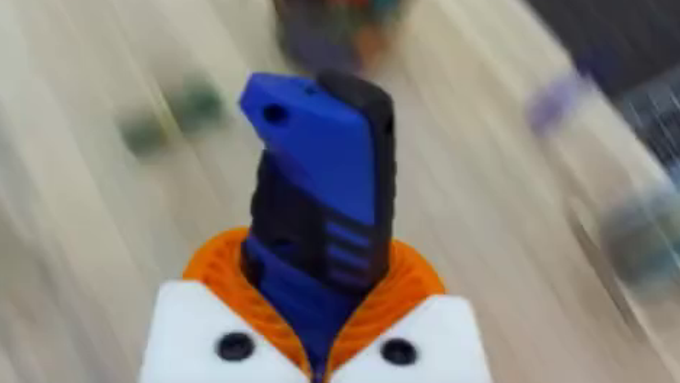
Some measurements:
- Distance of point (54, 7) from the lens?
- approx. 53.4 cm
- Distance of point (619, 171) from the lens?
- approx. 55.8 cm
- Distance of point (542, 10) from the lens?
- approx. 188.5 cm
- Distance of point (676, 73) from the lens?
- approx. 185.7 cm
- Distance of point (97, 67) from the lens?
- approx. 51.4 cm
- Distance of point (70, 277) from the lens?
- approx. 43.0 cm
